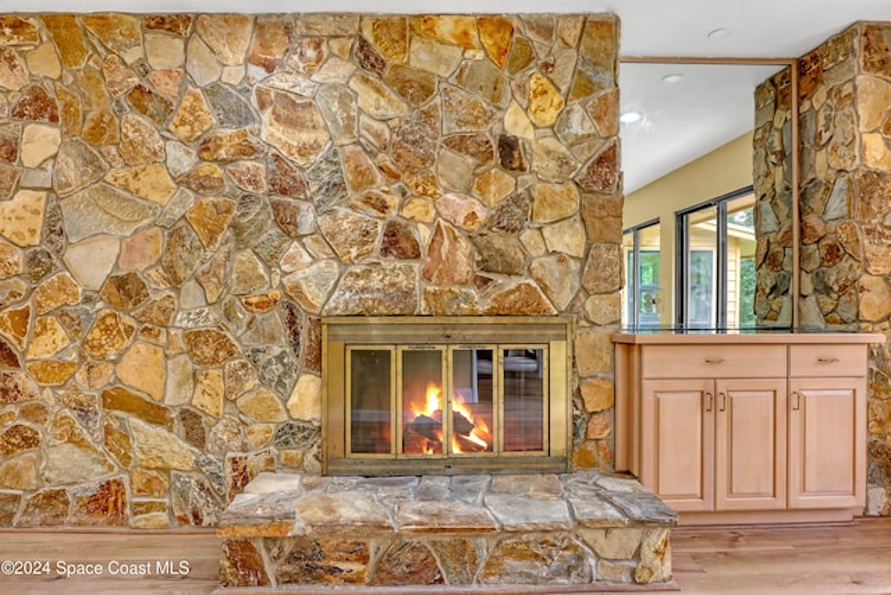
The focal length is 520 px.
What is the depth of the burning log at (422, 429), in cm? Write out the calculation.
Edge pixels: (408, 423), (441, 436)
Physical span ≈ 17.5 cm
Span in pixels = sqrt((441 - 408)^2 + (436 - 423)^2) = 35 px
Depth = focal length * physical span / span in pixels = 520 * 17.5 / 35 = 260.0 cm
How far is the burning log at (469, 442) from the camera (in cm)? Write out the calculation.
Edge pixels: (455, 445), (489, 445)
Physical span ≈ 16.8 cm
Span in pixels = 489 - 455 = 34 px
Depth = focal length * physical span / span in pixels = 520 * 16.8 / 34 = 256.9 cm
